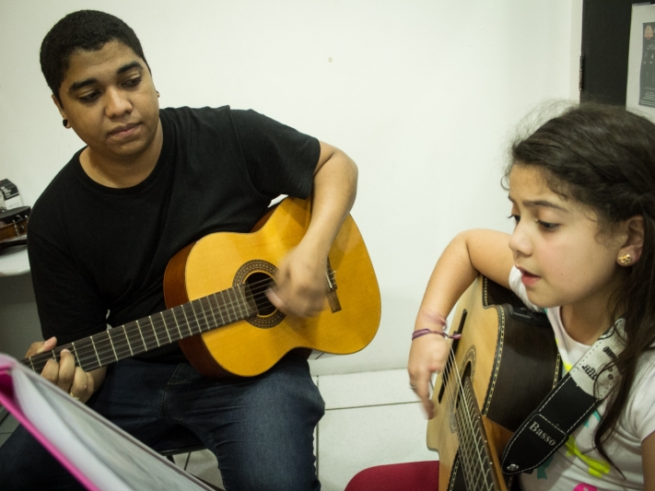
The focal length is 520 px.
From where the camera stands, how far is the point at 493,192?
7.32 ft

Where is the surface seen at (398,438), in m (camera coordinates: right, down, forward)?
(0.28, 0.78, 2.08)

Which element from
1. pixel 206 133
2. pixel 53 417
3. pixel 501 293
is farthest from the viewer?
pixel 206 133

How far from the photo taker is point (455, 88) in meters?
2.08

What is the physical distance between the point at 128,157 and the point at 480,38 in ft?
4.63

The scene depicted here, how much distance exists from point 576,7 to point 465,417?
168cm

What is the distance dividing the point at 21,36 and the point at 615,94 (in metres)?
2.18

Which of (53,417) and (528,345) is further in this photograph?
(528,345)

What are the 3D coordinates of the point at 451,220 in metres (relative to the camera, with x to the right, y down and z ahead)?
(0.54, -0.11, 2.26)

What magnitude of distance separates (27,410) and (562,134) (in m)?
0.89

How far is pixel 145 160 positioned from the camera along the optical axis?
1461mm

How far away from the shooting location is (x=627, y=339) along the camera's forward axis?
0.88m

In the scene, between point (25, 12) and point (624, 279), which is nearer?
point (624, 279)

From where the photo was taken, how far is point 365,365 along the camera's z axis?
250 cm

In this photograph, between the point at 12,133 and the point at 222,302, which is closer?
the point at 222,302

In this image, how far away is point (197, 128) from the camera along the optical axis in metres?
1.57

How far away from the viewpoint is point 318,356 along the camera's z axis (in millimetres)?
1613

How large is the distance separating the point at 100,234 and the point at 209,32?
0.99 m

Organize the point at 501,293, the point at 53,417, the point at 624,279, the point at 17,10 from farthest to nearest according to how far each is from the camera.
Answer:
the point at 17,10
the point at 501,293
the point at 624,279
the point at 53,417

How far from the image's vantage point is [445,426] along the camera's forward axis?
124 cm

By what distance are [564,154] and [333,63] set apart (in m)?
1.33

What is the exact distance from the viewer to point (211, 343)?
134 centimetres

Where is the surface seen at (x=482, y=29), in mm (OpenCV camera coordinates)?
(599, -838, 2008)
